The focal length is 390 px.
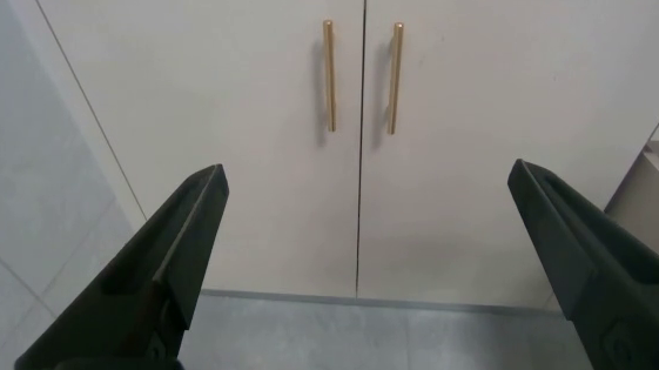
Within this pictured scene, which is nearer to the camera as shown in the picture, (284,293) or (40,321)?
(40,321)

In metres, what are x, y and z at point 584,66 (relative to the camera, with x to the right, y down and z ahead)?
(0.303, -0.142, 0.437)

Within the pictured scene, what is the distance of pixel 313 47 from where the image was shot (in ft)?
1.501

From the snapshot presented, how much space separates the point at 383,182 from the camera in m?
0.587

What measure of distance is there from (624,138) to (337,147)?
1.287ft

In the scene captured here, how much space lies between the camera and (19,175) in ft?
1.603

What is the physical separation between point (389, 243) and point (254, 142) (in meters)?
0.300

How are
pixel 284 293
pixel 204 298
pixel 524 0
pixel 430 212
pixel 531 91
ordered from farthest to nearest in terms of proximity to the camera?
pixel 204 298
pixel 284 293
pixel 430 212
pixel 531 91
pixel 524 0

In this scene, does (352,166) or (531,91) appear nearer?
(531,91)

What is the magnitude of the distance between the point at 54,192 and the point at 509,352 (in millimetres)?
915

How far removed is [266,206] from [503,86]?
40.4cm

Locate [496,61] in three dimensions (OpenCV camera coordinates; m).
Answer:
(0.198, -0.147, 0.446)

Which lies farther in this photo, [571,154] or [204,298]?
[204,298]

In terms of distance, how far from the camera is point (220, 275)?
78.7cm

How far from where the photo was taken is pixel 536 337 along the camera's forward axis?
83.2cm

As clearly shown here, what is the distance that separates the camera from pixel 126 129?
1.860 ft

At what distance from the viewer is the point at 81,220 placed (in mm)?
591

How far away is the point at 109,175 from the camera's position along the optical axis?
2.074 feet

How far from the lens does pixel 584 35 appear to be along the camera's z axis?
0.415 metres

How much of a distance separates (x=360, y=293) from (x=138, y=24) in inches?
24.08

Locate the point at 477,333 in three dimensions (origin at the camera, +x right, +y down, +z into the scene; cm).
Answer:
(33.9, 34.3, 84.5)

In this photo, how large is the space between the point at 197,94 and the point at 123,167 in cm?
20.7

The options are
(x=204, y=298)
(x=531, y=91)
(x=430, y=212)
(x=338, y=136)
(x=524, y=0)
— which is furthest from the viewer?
(x=204, y=298)
